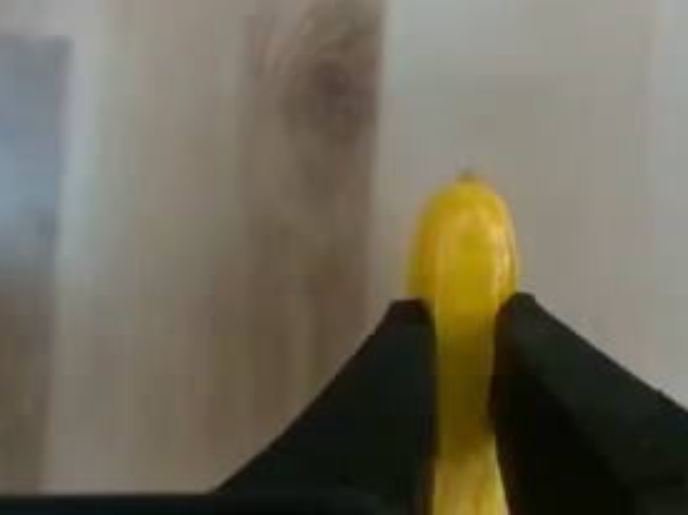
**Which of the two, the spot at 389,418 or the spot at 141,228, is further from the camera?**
spot at 141,228

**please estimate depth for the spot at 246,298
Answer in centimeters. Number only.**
11.8

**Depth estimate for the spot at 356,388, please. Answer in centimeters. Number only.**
7.8

